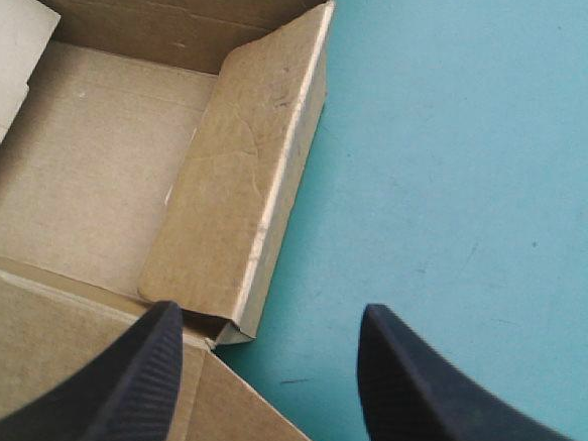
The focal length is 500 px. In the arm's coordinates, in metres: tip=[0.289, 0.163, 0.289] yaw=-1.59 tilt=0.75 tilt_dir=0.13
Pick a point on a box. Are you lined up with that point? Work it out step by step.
Box: at (138, 185)
Spot straight below the gripper: (309, 379)
Offset right in the picture ≈ -0.118 m
Offset up in the picture ≈ 0.129 m
Picture right, in the arm's axes = (cos(yaw), sin(yaw)) = (cos(-1.59), sin(-1.59)) = (-0.019, -1.000)
Picture up, in the arm's axes = (-sin(yaw), cos(yaw)) = (1.000, -0.019)
Move = offset right × picture right + offset up × picture up = -0.118 × (-0.019, -1.000) + 0.129 × (1.000, -0.019) = (0.131, 0.116) m
Goal = tip + move = (0.289, 0.163) + (0.131, 0.116) = (0.420, 0.279) m
Distance to move = √(0.131² + 0.116²) = 0.175 m
Lined up (within 0.02 m)? 0.175 ≥ 0.02, so no
